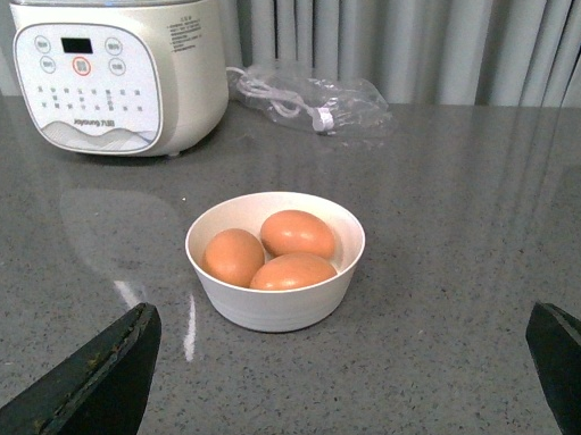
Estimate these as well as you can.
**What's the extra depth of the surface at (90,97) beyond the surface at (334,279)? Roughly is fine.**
by 19 cm

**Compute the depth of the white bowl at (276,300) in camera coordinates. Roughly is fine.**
It's about 26 cm away.

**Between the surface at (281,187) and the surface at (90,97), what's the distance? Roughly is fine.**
Estimated: 22 cm.

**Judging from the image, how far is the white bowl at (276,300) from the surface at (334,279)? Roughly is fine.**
That's roughly 4 cm.

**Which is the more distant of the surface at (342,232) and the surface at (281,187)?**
The surface at (281,187) is farther.

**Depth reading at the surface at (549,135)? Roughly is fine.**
Approximately 59 cm.

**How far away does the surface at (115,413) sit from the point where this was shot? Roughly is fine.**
The depth is 8 cm.

